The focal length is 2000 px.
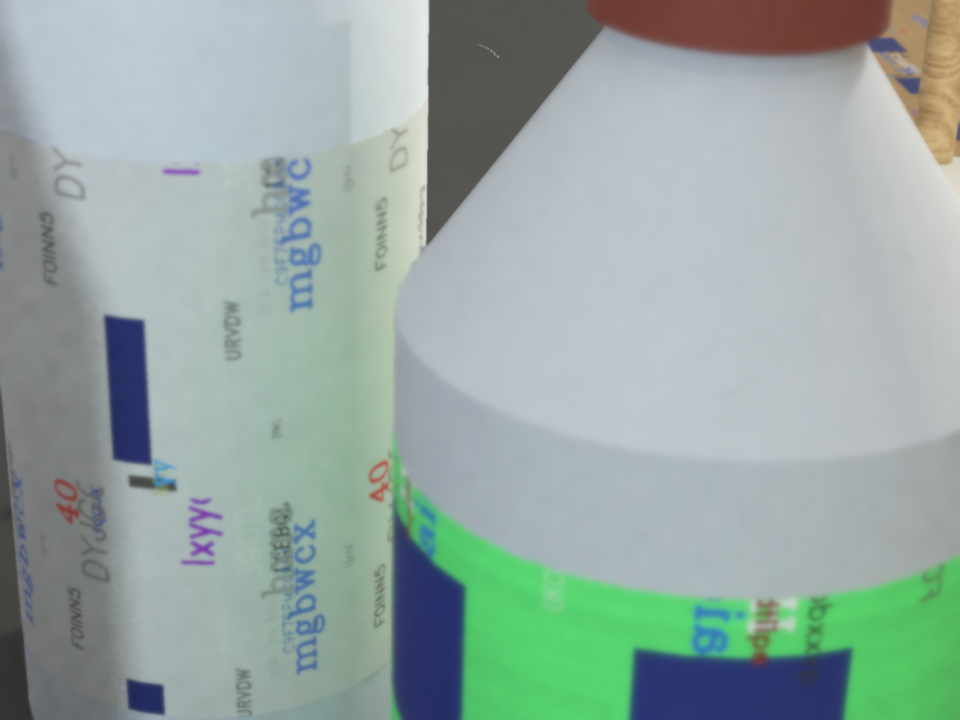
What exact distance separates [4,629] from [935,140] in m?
1.080

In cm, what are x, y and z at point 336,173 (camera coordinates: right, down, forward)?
(-1.9, -2.5, 26.3)

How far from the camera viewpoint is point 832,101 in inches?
7.44

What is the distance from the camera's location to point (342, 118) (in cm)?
26.1

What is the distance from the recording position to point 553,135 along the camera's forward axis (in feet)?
0.646

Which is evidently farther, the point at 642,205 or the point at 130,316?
the point at 130,316

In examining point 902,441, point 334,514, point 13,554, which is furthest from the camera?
point 13,554

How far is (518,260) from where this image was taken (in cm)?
19.3

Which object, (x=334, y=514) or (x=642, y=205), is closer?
(x=642, y=205)

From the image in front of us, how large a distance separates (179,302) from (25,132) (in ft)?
0.098

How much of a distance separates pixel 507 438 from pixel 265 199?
0.081 m

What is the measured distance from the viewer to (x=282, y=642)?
0.290 m

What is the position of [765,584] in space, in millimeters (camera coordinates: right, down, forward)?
(27, 21, 187)

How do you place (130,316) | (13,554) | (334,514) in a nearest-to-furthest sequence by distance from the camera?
(130,316) → (334,514) → (13,554)

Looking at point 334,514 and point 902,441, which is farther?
point 334,514

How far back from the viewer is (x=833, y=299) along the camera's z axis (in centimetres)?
18.5

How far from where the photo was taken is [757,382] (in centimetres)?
18.3

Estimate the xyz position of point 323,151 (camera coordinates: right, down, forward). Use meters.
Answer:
(-0.020, -0.027, 0.261)

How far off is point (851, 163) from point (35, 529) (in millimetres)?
150

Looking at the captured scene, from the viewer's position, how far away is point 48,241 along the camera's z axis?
26.6 cm

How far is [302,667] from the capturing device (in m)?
0.293

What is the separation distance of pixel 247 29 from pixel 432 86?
1.191ft
